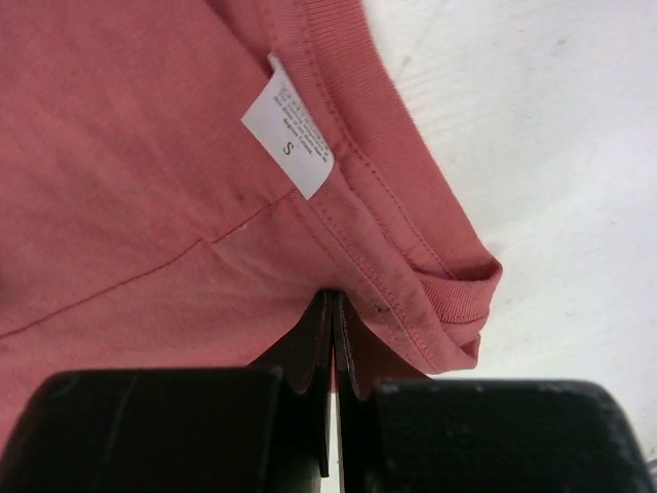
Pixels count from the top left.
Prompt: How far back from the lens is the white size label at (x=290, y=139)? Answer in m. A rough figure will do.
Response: 0.11 meters

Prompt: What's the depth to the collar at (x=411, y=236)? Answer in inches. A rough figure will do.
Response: 5 inches

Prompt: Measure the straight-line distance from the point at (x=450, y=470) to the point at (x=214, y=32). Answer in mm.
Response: 107 millimeters

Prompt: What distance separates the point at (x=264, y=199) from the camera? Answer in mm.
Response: 123 millimeters

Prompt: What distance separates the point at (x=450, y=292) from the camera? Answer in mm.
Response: 150 millimeters

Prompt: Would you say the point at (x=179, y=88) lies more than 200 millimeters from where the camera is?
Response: no

